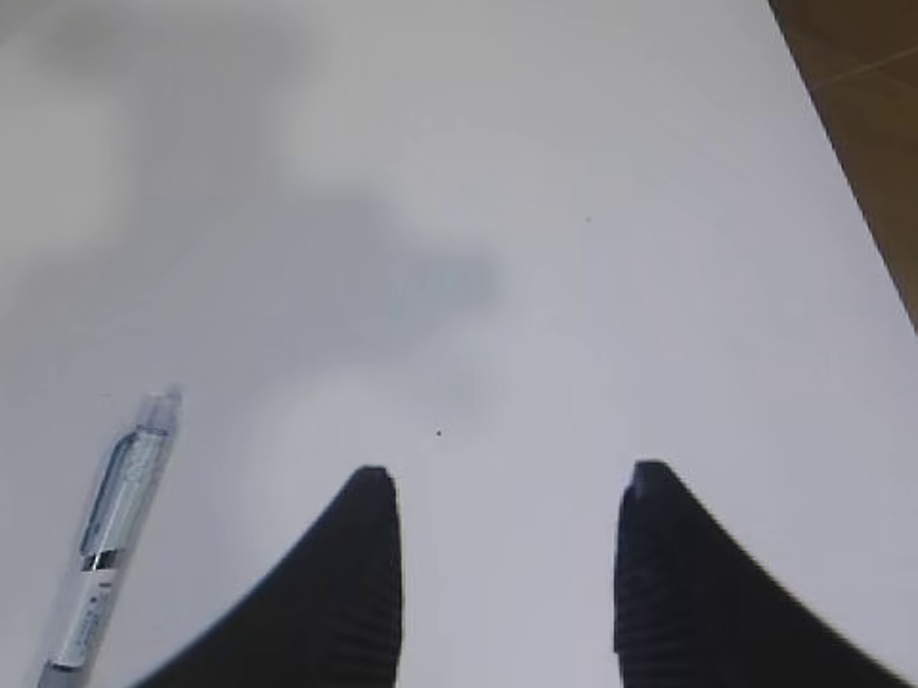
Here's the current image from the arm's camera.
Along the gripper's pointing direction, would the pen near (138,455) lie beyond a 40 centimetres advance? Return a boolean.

false

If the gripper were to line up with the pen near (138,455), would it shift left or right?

left

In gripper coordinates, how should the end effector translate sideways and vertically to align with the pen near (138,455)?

12.7 centimetres left / 11.8 centimetres down

